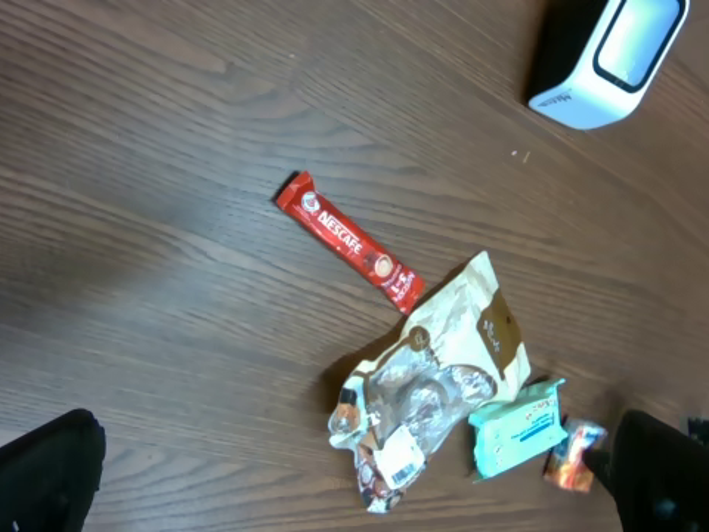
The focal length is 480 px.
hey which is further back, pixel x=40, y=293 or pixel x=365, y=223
Pixel x=365, y=223.
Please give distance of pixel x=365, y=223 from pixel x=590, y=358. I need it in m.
0.334 m.
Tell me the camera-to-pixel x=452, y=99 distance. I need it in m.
0.427 m.
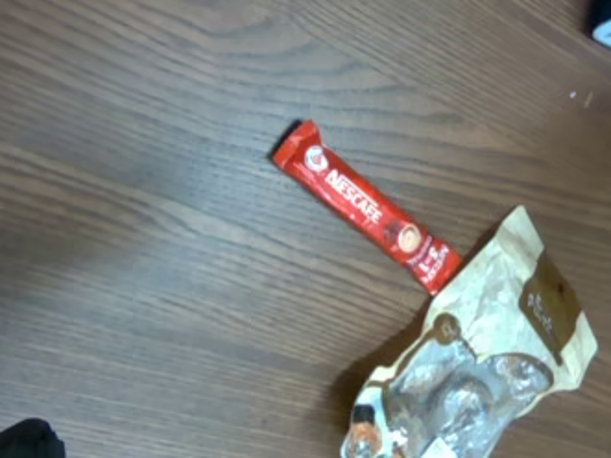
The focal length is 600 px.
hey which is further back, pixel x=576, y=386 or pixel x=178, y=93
Pixel x=576, y=386.
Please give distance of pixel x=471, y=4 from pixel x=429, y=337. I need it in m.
0.232 m.
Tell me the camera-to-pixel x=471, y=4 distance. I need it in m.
0.405 m.
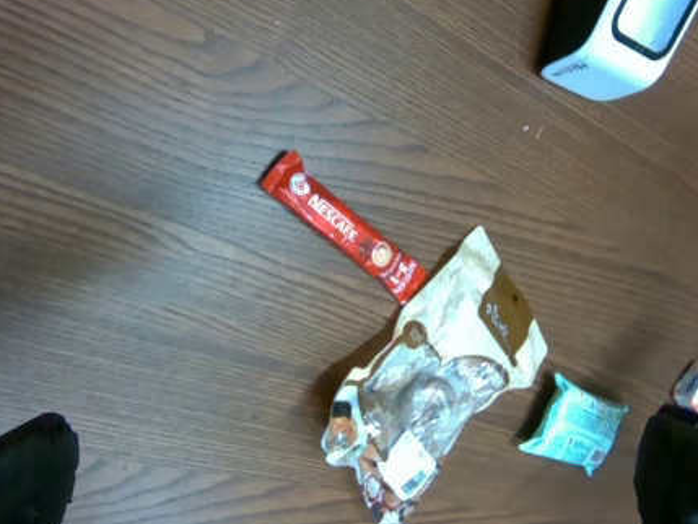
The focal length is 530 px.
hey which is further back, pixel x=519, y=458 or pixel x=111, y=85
Pixel x=519, y=458.
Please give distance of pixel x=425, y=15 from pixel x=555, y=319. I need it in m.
0.303 m.
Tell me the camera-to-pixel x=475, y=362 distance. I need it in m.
0.439 m.
